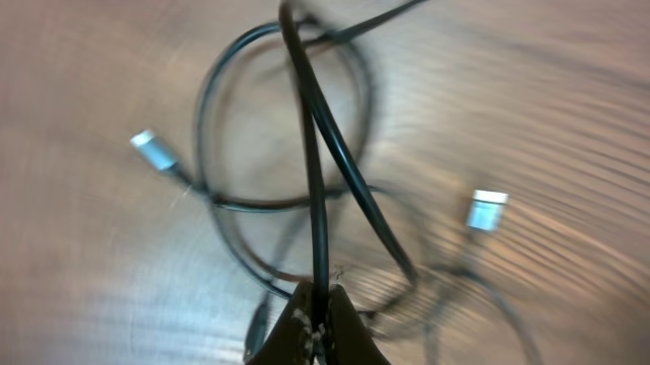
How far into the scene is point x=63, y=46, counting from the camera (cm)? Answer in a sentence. Along the camera's viewing axis, point x=63, y=46 is 19.1 centimetres out.
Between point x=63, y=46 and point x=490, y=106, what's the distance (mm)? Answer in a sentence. The Euclidean distance from point x=63, y=46 to point x=490, y=106 measures 263 millimetres.
